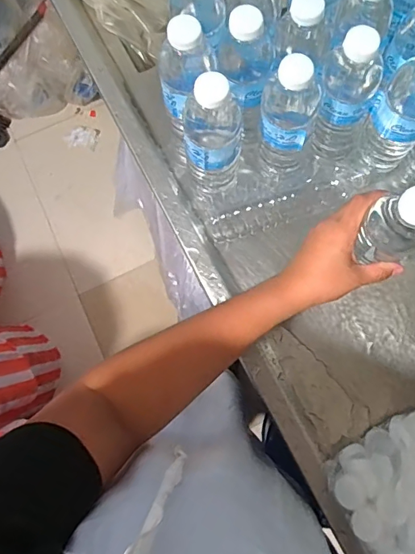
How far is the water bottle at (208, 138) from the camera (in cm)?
47.4
